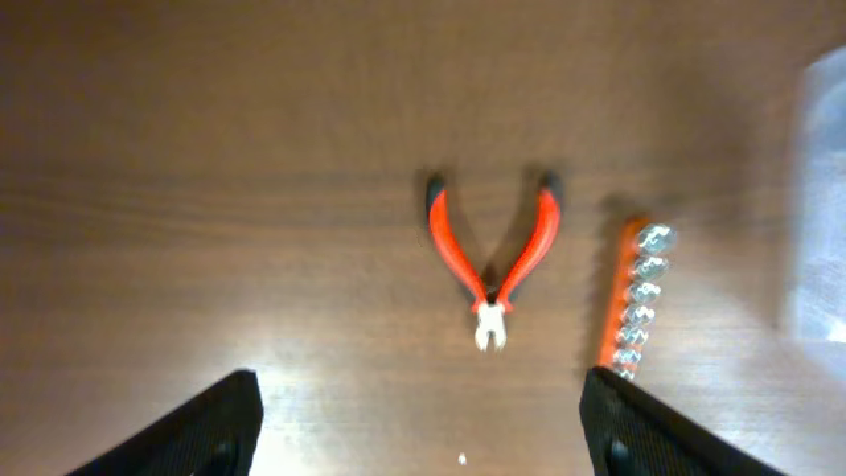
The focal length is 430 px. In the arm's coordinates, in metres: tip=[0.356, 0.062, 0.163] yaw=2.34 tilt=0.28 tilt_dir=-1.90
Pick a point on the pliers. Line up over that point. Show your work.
Pliers: at (492, 304)
Going straight down, the gripper lands at: (458, 239)
Offset right in the picture ≈ 0.021 m
Offset up in the picture ≈ -0.041 m
Picture right, in the arm's axes = (cos(yaw), sin(yaw)) = (cos(2.34), sin(2.34)) = (-0.696, 0.718)
Picture up, in the arm's axes = (-sin(yaw), cos(yaw)) = (-0.718, -0.696)
Move = offset right · picture right + offset up · picture up = 0.021 · (-0.696, 0.718) + (-0.041) · (-0.718, -0.696) = (0.015, 0.044) m
Target = tip + move = (0.356, 0.062) + (0.015, 0.044) = (0.371, 0.106) m
Length of the move = √(0.015² + 0.044²) = 0.046 m
Already lined up (within 0.02 m)? 0.046 ≥ 0.02, so no
